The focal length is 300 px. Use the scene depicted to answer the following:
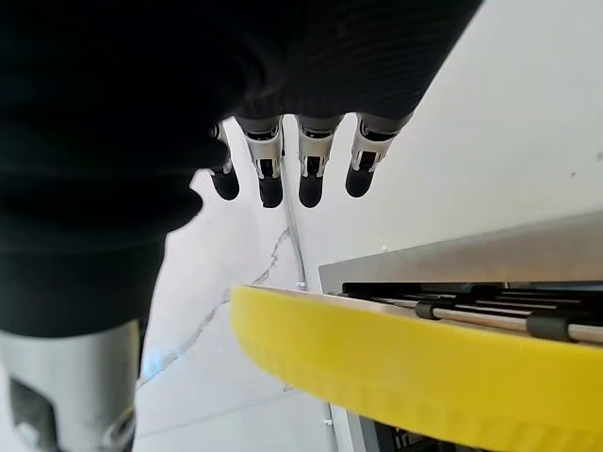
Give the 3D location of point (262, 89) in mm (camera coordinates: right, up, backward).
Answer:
(-6, 34, -67)

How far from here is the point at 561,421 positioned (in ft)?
0.260

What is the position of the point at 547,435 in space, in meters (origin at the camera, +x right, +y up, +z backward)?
(0.071, -0.053, -0.081)

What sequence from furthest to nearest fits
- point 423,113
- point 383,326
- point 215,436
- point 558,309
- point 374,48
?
point 215,436
point 423,113
point 558,309
point 383,326
point 374,48

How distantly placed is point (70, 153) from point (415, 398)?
107 millimetres

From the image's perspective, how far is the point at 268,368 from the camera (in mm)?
129

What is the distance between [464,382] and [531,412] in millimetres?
18

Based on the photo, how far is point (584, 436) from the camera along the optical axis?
0.076 meters

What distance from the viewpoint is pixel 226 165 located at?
130mm

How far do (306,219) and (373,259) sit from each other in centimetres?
19.2

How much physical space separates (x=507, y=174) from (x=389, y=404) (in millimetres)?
106

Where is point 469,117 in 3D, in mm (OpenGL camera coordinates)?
(86, 59, -142)

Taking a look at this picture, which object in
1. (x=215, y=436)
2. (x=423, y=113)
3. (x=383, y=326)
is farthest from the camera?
(x=215, y=436)

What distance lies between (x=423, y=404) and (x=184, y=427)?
1.359ft

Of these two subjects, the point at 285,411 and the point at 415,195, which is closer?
the point at 415,195

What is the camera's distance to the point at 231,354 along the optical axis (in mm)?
429

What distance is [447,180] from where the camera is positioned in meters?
0.162

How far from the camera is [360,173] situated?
0.475 feet

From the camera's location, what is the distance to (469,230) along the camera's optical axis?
151 millimetres

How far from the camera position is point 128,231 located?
1.89 inches

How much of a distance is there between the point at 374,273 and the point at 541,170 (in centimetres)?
15.1

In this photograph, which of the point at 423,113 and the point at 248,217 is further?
the point at 248,217
